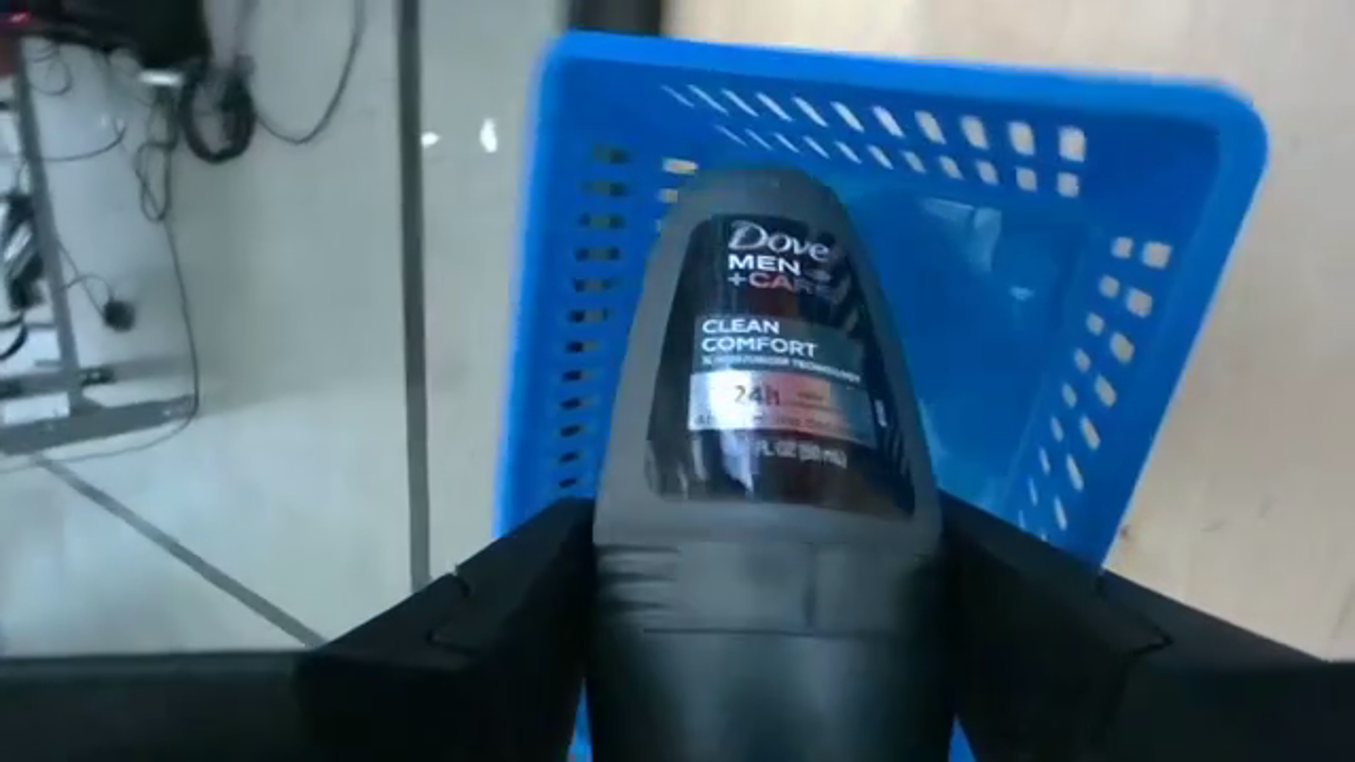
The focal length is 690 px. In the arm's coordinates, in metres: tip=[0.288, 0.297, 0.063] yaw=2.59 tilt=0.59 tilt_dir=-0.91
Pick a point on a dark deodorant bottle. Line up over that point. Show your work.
Dark deodorant bottle: pixel (767, 392)
Where the gripper would land: (746, 507)
Error right in the image ≈ 0.011 m
Error up in the image ≈ 0.022 m
Image right, in the arm's axes = (cos(yaw), sin(yaw)) = (cos(2.59), sin(2.59)) = (-0.852, 0.524)
Image up, in the arm's axes = (-sin(yaw), cos(yaw)) = (-0.524, -0.852)
Move = error right × image right + error up × image up = 0.011 × (-0.852, 0.524) + 0.022 × (-0.524, -0.852) = (-0.021, -0.013) m
Goal = tip + move = (0.288, 0.297) + (-0.021, -0.013) = (0.267, 0.284) m
Length of the move = √((-0.021)² + (-0.013)²) = 0.025 m
Lined up before the move (within 0.02 m)? 0.025 ≥ 0.02, so no
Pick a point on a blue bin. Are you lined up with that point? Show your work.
Blue bin: pixel (1101, 236)
Where the gripper would land: (746, 507)
Error right in the image ≈ 0.045 m
Error up in the image ≈ 0.044 m
Image right, in the arm's axes = (cos(yaw), sin(yaw)) = (cos(2.59), sin(2.59)) = (-0.852, 0.524)
Image up, in the arm's axes = (-sin(yaw), cos(yaw)) = (-0.524, -0.852)
Move = error right × image right + error up × image up = 0.045 × (-0.852, 0.524) + 0.044 × (-0.524, -0.852) = (-0.061, -0.014) m
Goal = tip + move = (0.288, 0.297) + (-0.061, -0.014) = (0.227, 0.283) m
Length of the move = √((-0.061)² + (-0.014)²) = 0.063 m
Lined up (within 0.02 m)? 0.063 ≥ 0.02, so no
